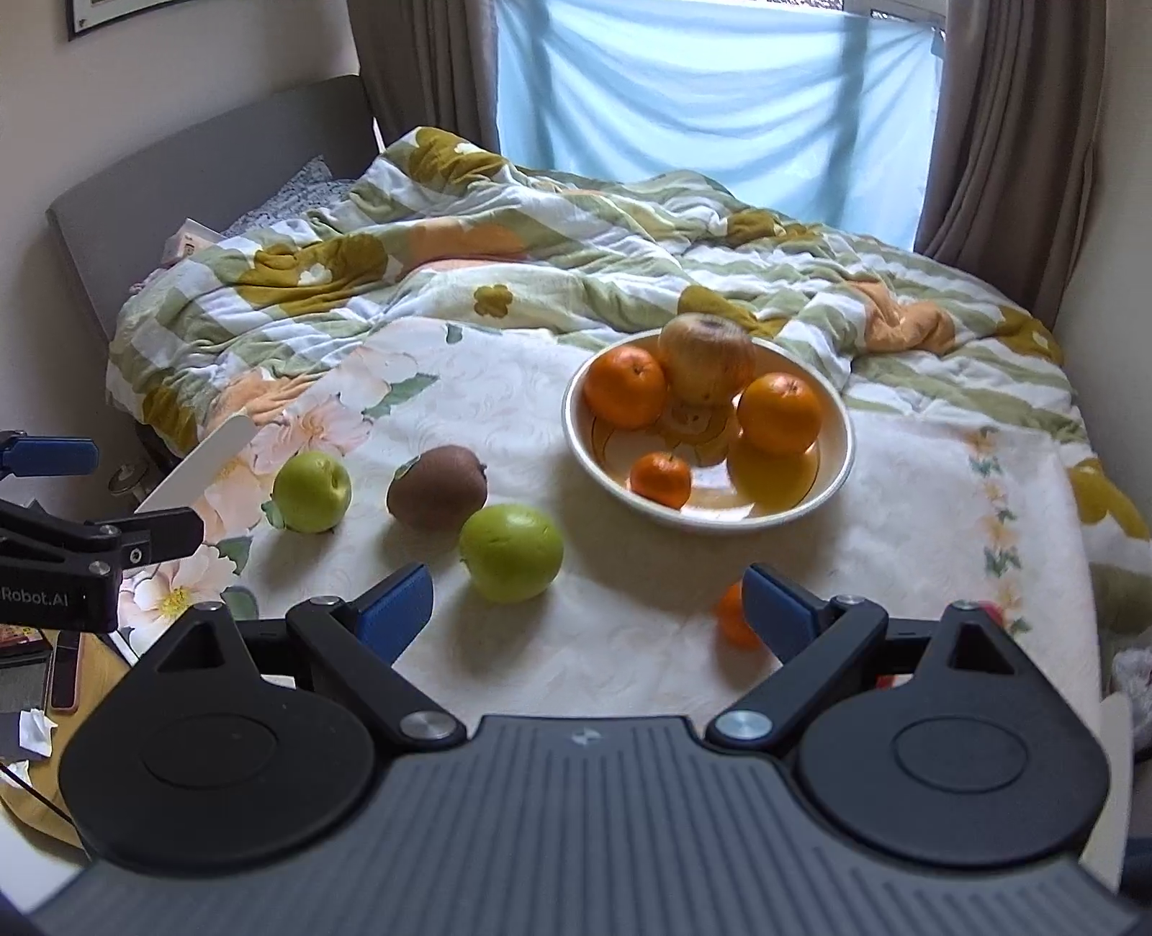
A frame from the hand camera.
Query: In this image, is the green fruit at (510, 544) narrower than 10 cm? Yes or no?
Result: yes
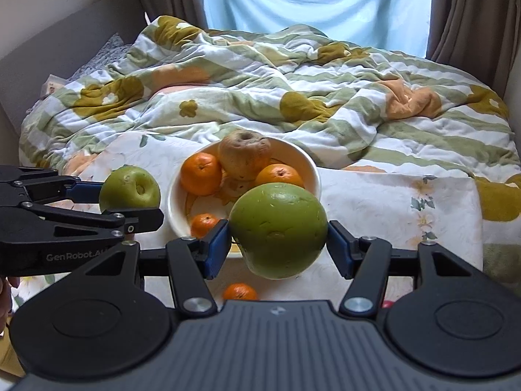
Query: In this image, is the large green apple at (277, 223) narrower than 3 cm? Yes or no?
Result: no
